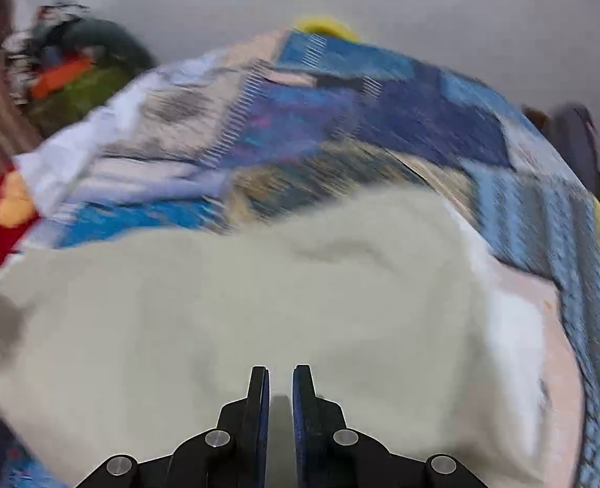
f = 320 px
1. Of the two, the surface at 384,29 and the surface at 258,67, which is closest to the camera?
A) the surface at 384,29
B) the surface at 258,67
B) the surface at 258,67
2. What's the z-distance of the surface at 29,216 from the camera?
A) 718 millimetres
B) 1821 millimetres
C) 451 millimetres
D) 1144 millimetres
C) 451 millimetres
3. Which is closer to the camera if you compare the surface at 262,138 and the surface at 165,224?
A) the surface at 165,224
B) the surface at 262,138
A) the surface at 165,224
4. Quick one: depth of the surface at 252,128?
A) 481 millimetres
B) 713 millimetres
A) 481 millimetres
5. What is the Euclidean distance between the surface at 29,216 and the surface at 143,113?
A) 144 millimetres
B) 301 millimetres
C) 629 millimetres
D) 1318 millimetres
B) 301 millimetres
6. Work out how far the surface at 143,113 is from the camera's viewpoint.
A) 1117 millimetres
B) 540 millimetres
B) 540 millimetres
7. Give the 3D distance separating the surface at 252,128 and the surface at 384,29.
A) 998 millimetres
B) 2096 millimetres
A) 998 millimetres
